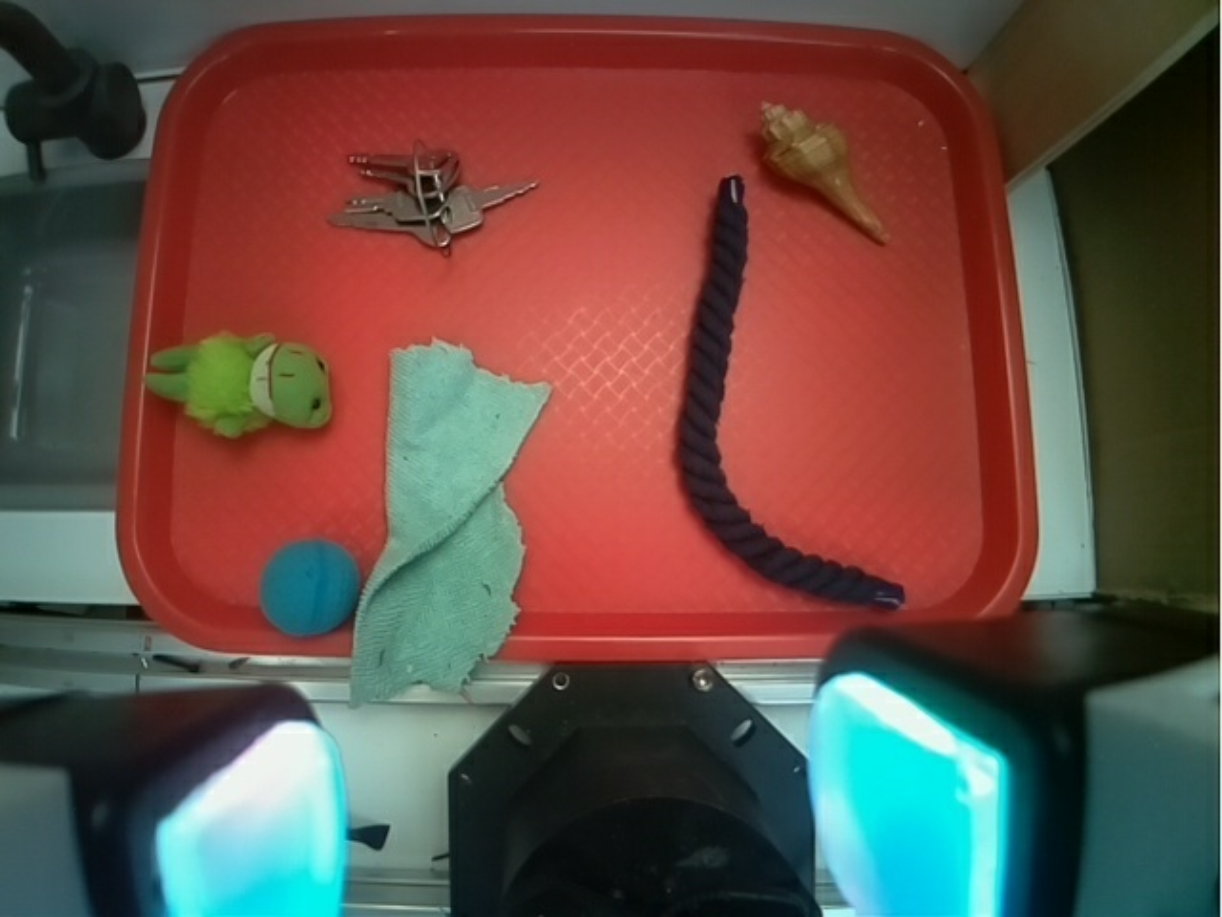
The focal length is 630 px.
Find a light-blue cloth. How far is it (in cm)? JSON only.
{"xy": [453, 518], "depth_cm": 26.3}
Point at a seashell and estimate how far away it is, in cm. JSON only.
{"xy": [823, 169], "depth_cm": 27.3}
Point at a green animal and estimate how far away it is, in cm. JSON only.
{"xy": [241, 383], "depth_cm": 25.2}
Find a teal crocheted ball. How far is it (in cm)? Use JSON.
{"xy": [310, 583], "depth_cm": 24.5}
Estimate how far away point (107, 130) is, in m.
0.28
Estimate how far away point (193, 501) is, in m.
0.28
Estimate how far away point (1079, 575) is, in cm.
27.7
